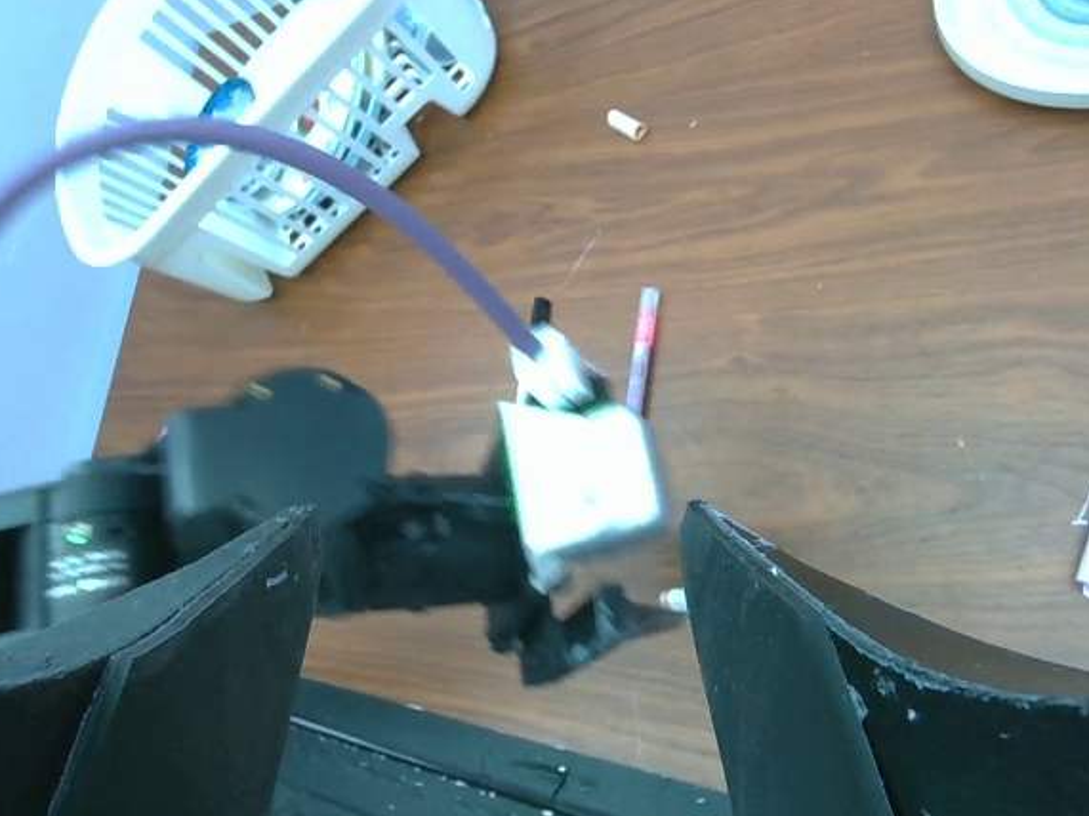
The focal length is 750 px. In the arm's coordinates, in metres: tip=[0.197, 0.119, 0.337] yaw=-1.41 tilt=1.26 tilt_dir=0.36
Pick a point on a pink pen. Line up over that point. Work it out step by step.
Pink pen: at (647, 319)
Going straight down, the gripper lands at: (806, 626)
Error right in the image ≈ -0.074 m
Error up in the image ≈ 0.200 m
Image right, in the arm's axes = (cos(yaw), sin(yaw)) = (cos(-1.41), sin(-1.41)) = (0.160, -0.987)
Image up, in the arm's axes = (-sin(yaw), cos(yaw)) = (0.987, 0.160)
Move = error right · image right + error up · image up = -0.074 · (0.160, -0.987) + 0.200 · (0.987, 0.160) = (0.186, 0.105) m
Goal = tip + move = (0.197, 0.119) + (0.186, 0.105) = (0.383, 0.224) m
Distance to move = √(0.186² + 0.105²) = 0.214 m
Lined up before moving (within 0.02 m)? 0.214 ≥ 0.02, so no
